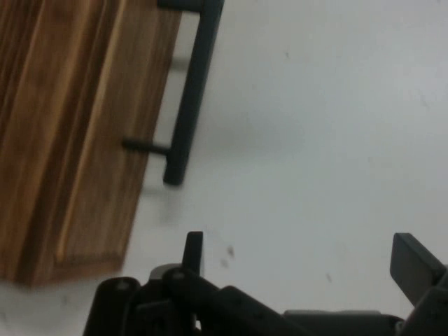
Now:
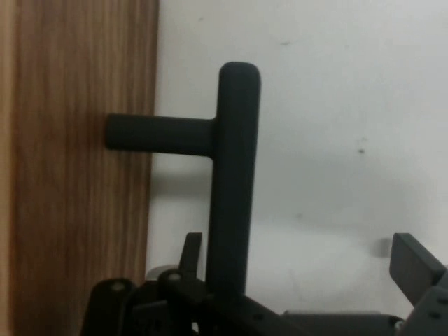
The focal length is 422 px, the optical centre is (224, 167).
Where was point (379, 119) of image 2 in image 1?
[297, 37]
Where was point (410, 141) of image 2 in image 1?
[311, 48]
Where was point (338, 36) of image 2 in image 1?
out of view
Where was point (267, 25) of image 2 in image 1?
out of view
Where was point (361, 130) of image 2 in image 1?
[288, 41]
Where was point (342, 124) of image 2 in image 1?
[279, 38]
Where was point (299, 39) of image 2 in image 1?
out of view
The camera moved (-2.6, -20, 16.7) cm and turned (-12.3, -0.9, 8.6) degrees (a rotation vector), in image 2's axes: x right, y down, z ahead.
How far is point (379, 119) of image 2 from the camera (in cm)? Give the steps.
In image 1: (297, 37)
Lens distortion: small
Corrected for the turn = (297, 37) rotated by (12.3, 0.9, -8.6) degrees = (282, -83)
Disparity in y = -83 − 119 = -202 px
Pixels from centre = -83 − 167 = -250 px
Depth = (focal length × move down − pixels from centre × move ahead) / disparity = (422 × (-20) − (-250) × 16.7) / (-202) = (-8440 − (-4175)) / (-202) = -4265 / (-202) = 21.1 cm
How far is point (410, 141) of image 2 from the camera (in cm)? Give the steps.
In image 1: (311, 48)
Lens distortion: small
Corrected for the turn = (311, 48) rotated by (12.3, 0.9, -8.6) degrees = (299, -72)
Disparity in y = -72 − 141 = -213 px
Pixels from centre = -72 − 167 = -239 px
Depth = (focal length × move down − pixels from centre × move ahead) / disparity = (422 × (-20) − (-239) × 16.7) / (-213) = (-8440 − (-3991.3)) / (-213) = -4448.7 / (-213) = 20.9 cm
